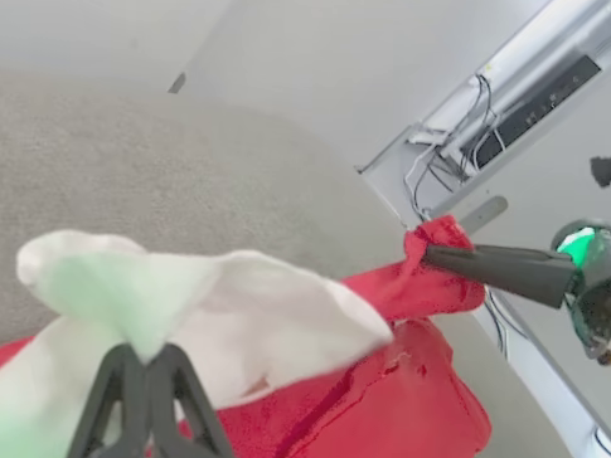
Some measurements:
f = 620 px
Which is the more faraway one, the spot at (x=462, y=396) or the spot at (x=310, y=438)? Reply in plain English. The spot at (x=462, y=396) is farther.
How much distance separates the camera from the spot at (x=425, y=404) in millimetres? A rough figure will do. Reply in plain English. I'd estimate 437 mm.
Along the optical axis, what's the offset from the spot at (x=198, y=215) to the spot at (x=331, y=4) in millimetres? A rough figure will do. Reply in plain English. By about 605 mm.
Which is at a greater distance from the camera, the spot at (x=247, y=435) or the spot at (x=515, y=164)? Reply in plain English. The farther one is the spot at (x=515, y=164).
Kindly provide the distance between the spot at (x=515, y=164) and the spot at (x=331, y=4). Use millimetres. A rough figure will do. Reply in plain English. About 730 mm apart.
